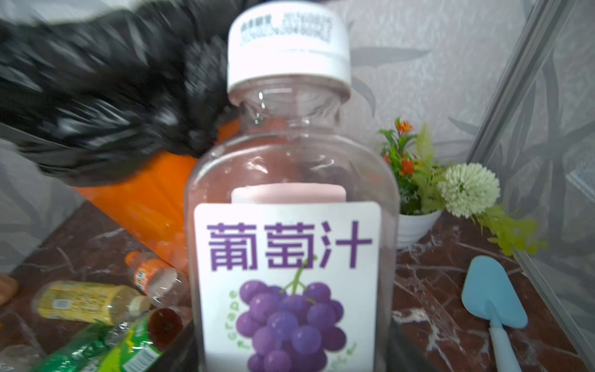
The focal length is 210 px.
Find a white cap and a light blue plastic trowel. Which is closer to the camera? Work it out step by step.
White cap: at (288, 37), depth ≈ 6.1 cm
Light blue plastic trowel: at (490, 298), depth ≈ 31.3 cm
Compare the depths: 6.1 < 31.3
Closer: white cap
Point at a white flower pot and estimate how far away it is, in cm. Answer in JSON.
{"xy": [414, 226], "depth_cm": 32.3}
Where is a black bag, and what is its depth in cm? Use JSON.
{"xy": [112, 86], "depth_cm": 11.7}
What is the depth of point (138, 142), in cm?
14.7
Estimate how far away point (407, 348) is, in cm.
6.7
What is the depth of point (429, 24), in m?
0.370
